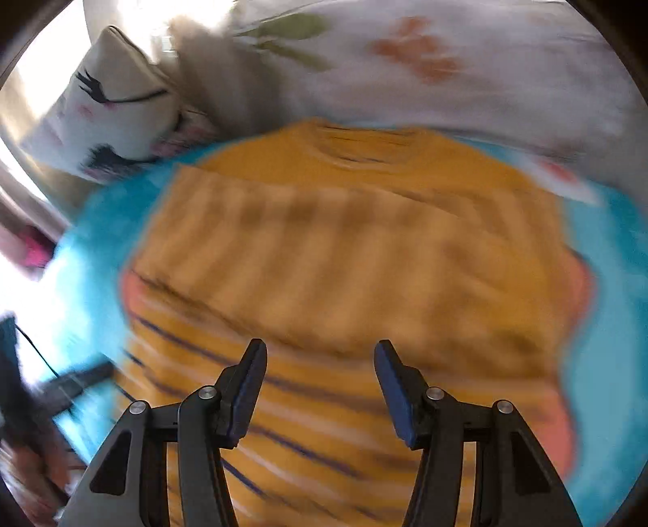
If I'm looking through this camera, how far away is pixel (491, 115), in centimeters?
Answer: 16.1 cm
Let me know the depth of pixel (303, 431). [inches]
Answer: 5.9 in
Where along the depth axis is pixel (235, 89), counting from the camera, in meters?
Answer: 0.245 m
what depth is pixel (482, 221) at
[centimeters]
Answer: 16.8 cm
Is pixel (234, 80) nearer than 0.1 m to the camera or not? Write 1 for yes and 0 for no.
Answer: 0
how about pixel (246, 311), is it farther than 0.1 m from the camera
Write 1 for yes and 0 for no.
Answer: 1
